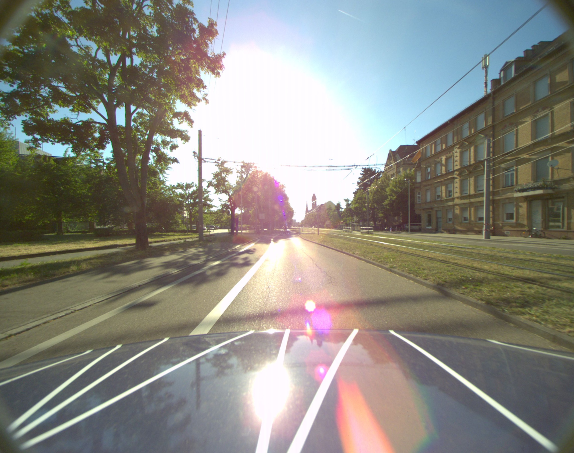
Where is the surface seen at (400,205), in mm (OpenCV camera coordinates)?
(22625, -4700, 40511)

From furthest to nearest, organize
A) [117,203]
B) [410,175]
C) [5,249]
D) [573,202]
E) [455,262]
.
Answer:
[410,175], [117,203], [573,202], [5,249], [455,262]

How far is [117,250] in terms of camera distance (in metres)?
13.1

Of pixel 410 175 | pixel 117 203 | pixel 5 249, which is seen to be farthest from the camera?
pixel 410 175

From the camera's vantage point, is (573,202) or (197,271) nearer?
(197,271)

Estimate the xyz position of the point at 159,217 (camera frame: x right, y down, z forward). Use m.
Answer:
(-16.88, -1.42, 26.51)

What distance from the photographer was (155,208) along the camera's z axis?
25454mm

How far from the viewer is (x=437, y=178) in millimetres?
31251

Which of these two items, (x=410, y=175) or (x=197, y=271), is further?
(x=410, y=175)

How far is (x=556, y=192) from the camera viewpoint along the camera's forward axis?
1719 centimetres

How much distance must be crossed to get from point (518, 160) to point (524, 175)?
1.72 metres

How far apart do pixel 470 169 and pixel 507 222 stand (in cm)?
794

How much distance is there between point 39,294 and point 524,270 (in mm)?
13960

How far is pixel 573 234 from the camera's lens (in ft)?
52.9

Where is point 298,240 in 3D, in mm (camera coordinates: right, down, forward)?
(1171, 1260, 22546)

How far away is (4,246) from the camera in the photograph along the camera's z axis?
1219 centimetres

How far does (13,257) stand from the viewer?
8.86 meters

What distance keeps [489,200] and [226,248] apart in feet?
82.3

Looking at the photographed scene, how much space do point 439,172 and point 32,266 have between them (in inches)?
1652

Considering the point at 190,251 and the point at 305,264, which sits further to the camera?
the point at 190,251

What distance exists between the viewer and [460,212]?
26934mm

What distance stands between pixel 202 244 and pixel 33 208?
79.9 feet

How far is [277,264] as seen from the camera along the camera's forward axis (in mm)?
8721
